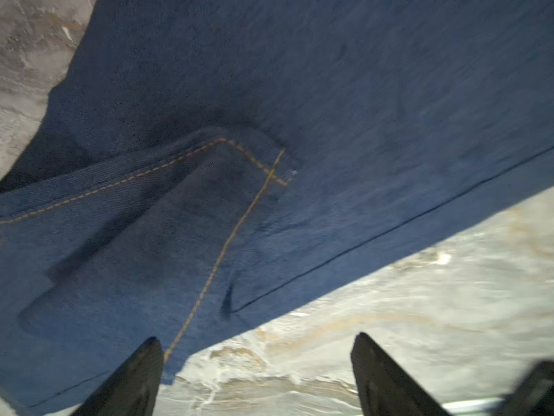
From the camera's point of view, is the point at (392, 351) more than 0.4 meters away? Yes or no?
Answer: no
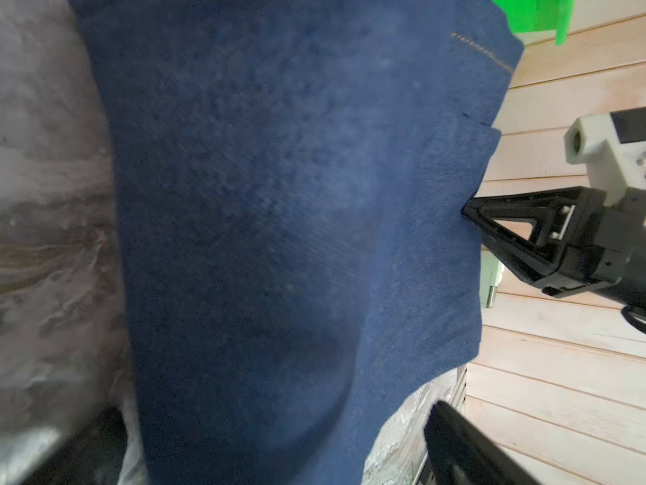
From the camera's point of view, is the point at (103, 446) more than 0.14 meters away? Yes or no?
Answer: no
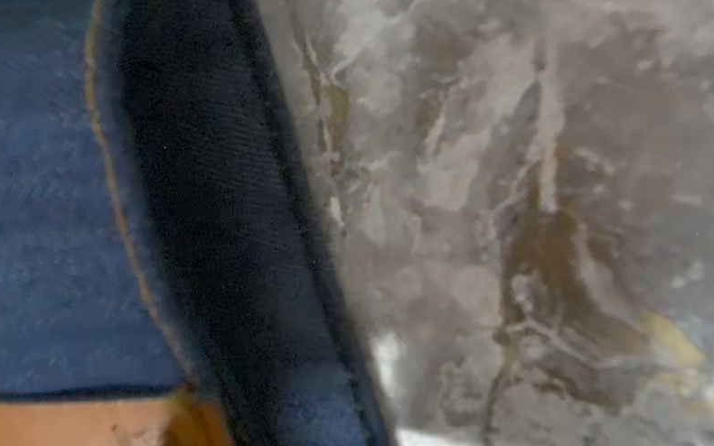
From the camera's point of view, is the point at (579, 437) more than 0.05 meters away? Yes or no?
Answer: yes
